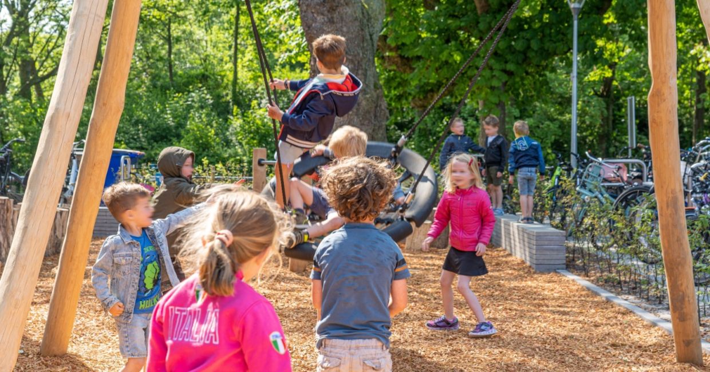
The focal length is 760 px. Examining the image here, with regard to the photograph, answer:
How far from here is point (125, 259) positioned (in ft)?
11.8

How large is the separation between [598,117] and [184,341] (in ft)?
89.4

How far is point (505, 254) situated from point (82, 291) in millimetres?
5278

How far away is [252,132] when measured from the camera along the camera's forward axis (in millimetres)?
24438

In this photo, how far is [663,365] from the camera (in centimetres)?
462

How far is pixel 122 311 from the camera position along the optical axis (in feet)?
11.6

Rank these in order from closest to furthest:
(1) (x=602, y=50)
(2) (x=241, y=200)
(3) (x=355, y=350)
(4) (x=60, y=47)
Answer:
(2) (x=241, y=200) < (3) (x=355, y=350) < (1) (x=602, y=50) < (4) (x=60, y=47)

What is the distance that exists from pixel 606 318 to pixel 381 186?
12.4ft

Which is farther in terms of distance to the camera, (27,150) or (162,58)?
(162,58)

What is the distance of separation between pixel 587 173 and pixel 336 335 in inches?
336

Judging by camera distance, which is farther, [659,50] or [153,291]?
[659,50]

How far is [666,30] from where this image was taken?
4570 mm

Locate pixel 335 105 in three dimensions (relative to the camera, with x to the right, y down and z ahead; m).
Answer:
(-0.12, -0.52, 4.84)

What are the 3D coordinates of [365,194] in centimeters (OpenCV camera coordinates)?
(4, 3, 283)

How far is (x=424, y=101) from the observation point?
55.9 ft

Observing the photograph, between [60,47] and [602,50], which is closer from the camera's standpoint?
[602,50]

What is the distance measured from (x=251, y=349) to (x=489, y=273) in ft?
22.5

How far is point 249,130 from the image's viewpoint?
24.4m

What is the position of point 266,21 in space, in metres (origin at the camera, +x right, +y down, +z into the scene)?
(-2.50, -4.64, 21.42)

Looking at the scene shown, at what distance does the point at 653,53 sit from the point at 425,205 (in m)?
1.67

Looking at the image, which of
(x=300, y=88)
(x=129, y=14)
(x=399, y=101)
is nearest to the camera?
(x=129, y=14)

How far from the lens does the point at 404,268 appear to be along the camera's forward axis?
2.90 metres

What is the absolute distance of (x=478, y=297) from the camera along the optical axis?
279 inches
